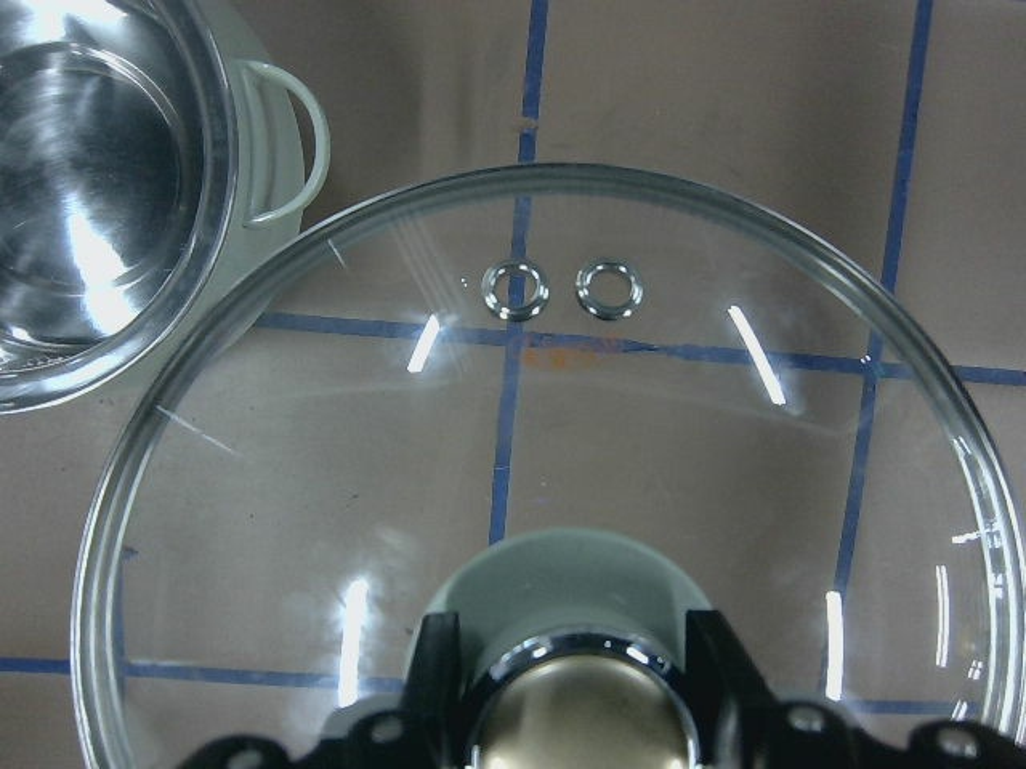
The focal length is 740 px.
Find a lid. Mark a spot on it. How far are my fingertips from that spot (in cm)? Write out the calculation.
Where the fingertips would meet: at (572, 658), depth ≈ 16.0 cm
Lid: at (433, 396), depth ≈ 46.9 cm
Forward = object depth - fingertip depth = 46.9 - 16.0 = 30.9 cm
Right of the fingertips ≈ -6.7 cm
Down from the fingertips ≈ -4.9 cm
Straight-line distance = sqrt(forward^2 + right^2 + down^2) = sqrt(30.9^2 + (-6.7)^2 + (-4.9)^2) = 32.0 cm
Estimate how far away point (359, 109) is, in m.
0.442
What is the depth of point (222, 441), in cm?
46.7
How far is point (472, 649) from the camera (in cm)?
14.6
